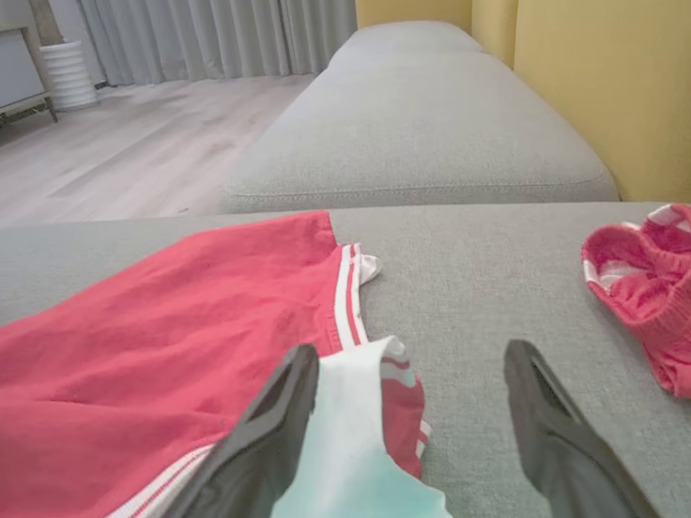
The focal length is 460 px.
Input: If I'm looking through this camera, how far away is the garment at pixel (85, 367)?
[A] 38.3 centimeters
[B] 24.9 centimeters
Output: [B]
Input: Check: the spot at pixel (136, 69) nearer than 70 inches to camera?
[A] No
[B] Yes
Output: [A]
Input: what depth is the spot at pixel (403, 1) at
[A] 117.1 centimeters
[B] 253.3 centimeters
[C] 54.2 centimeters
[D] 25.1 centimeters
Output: [B]
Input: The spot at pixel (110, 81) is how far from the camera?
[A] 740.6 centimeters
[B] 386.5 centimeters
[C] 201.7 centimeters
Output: [B]
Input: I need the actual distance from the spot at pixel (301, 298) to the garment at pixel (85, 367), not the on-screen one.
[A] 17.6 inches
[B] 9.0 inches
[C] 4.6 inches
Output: [C]
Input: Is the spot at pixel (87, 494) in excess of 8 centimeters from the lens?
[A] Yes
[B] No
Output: [A]
